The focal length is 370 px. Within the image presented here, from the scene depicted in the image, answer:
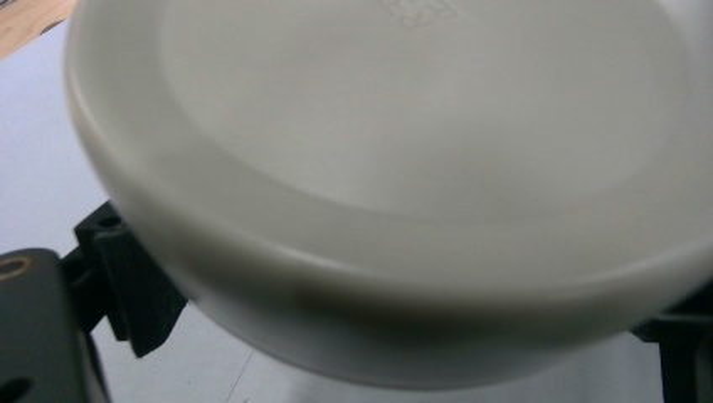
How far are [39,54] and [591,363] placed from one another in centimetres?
45.3

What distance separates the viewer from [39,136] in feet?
0.828

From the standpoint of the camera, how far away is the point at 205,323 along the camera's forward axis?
0.191 m

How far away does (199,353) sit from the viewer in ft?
0.598

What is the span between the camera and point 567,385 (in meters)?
0.184

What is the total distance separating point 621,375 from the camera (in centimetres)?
18.9

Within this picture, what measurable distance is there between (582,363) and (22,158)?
0.365 metres

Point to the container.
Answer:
[404,168]

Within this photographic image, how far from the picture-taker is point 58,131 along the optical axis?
25.6cm

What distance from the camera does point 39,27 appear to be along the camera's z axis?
1.110 ft

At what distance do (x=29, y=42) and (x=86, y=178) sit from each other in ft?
0.569

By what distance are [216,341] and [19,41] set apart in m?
0.350

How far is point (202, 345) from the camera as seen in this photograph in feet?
0.605

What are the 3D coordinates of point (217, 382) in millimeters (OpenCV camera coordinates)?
(-66, 88, 176)

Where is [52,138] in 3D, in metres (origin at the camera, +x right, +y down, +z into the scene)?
(-0.211, -0.044, 0.253)
